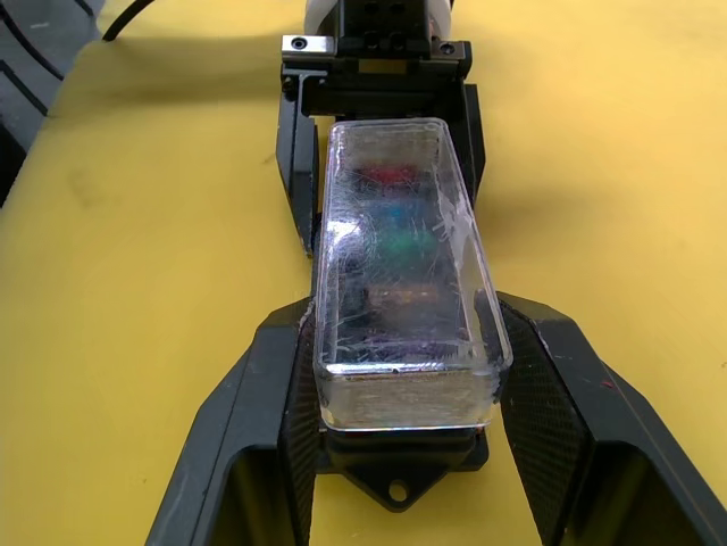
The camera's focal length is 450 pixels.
Camera distance of the small fuses at pixel [392, 216]? I need it in inches.

4.4 inches

What distance separates the cover at pixel [398, 296] from the camera? I need it in inches.

3.6 inches

Camera-to-surface at [368, 165] range? I need it in inches.

4.9 inches

If I'm looking through this camera, how far away is the surface at [402, 408]? I need it in inches.

3.4 inches

Find the real distance, not the image one, between the surface at [402, 408] and the small fuses at pixel [392, 216]. I need it in inches.

1.9 inches

How far is the surface at [351, 446] located from the cover at pixel [398, 296]? I need it in inches.

1.4 inches

